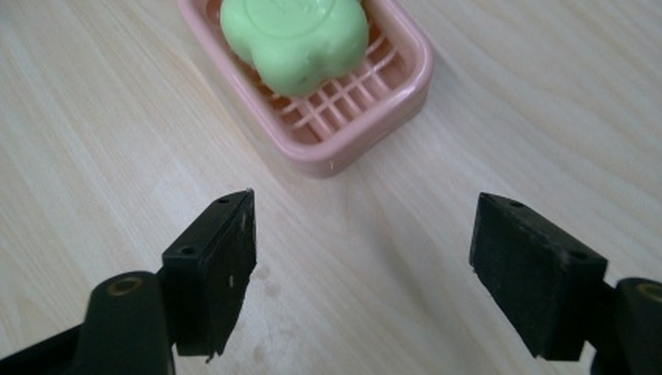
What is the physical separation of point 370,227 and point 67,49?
215mm

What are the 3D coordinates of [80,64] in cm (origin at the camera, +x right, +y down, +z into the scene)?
(-15.3, -7.5, 20.7)

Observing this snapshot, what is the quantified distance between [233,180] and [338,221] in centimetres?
6.1

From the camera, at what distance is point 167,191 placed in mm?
189

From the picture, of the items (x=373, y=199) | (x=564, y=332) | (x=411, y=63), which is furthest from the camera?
(x=373, y=199)

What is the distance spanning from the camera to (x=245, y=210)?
0.092 m

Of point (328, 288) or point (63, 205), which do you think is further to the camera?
point (63, 205)

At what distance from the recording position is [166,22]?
0.204 meters

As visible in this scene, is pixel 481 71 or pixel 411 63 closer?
pixel 411 63

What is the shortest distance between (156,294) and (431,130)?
153 millimetres

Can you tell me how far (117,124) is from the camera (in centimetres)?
19.8

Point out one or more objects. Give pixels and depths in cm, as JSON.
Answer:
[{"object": "pink slotted soap dish", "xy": [391, 92], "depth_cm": 15.3}, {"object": "green flower-shaped soap", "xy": [295, 35], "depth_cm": 13.7}]

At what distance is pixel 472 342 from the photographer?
0.164 metres

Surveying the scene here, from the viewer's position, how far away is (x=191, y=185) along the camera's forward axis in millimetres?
188

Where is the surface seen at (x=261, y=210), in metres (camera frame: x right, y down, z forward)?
(-0.037, 0.012, 0.182)

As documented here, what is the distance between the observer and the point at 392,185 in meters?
0.177

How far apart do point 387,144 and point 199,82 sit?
114 millimetres

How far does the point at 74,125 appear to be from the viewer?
0.660ft
